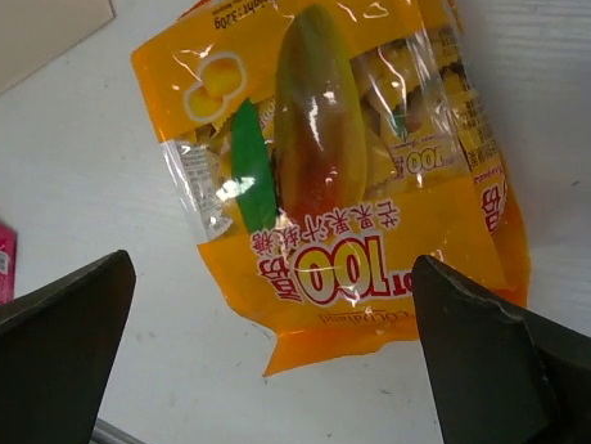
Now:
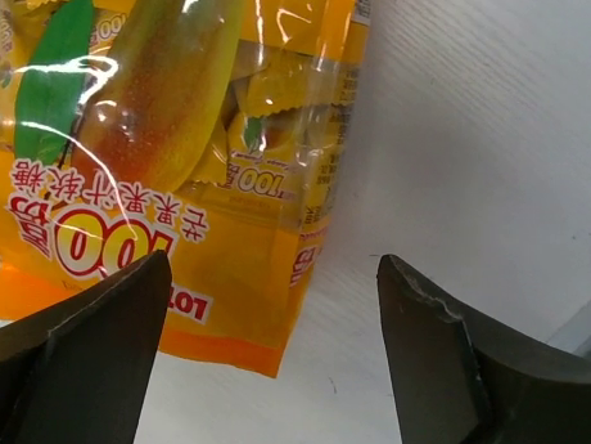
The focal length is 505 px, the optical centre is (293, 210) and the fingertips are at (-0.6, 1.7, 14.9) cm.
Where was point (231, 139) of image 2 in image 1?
[386, 139]
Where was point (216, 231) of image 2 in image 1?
[405, 209]
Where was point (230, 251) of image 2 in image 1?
[423, 220]
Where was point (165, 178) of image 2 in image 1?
[351, 193]
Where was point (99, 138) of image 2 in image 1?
[295, 190]
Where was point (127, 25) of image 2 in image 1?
[277, 102]
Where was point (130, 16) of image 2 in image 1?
[276, 95]
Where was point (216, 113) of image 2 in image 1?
[361, 124]
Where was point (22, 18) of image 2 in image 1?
[217, 142]
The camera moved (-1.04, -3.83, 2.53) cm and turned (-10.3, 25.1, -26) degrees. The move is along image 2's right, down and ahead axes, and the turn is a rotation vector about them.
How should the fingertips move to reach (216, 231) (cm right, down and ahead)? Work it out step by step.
Same point in image 1: (405, 209)
Lens distortion: small
With the camera's turn undone = (405, 209) rotated by (10.3, -25.1, 26) degrees = (197, 118)
Disparity in y = 118 − 231 = -113 px
Pixels from centre = 118 − 210 = -92 px
Depth = (focal length × move down − pixels from centre × move ahead) / disparity = (505 × (-3.83) − (-92) × 2.53) / (-113) = (-1934.15 − (-232.76)) / (-113) = -1701.39 / (-113) = 15.1 cm
Right of the camera = (x − centre x) × depth / focal length = (216 − 293) × 15.1 / 505 = -2.3 cm
Down from the camera = (y − centre y) × depth / focal length = (231 − 210) × 15.1 / 505 = 0.6 cm
From the fingertips = (right, down, depth) − fingertips = (-2.3, 0.6, 15.1) − (-0.6, 1.7, 14.9) = (-1.7, -1.1, 0.2) cm
Between the fingers? maybe
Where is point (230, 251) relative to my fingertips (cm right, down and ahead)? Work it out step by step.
Same point in image 1: (423, 220)
Lens distortion: small
With the camera's turn undone = (423, 220) rotated by (10.3, -25.1, 26) degrees = (208, 137)
Disparity in y = 137 − 251 = -114 px
Pixels from centre = 137 − 210 = -73 px
Depth = (focal length × move down − pixels from centre × move ahead) / disparity = (505 × (-3.83) − (-73) × 2.53) / (-114) = (-1934.15 − (-184.69)) / (-114) = -1749.46 / (-114) = 15.3 cm
Right of the camera = (x − centre x) × depth / focal length = (230 − 293) × 15.3 / 505 = -1.9 cm
Down from the camera = (y − centre y) × depth / focal length = (251 − 210) × 15.3 / 505 = 1.2 cm
From the fingertips = (right, down, depth) − fingertips = (-1.9, 1.2, 15.3) − (-0.6, 1.7, 14.9) = (-1.3, -0.5, 0.4) cm
Between the fingers? maybe
